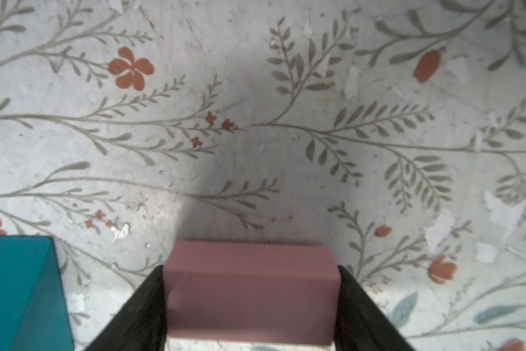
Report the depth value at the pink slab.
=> 82 mm
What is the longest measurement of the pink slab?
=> 59 mm
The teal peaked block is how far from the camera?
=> 86 mm
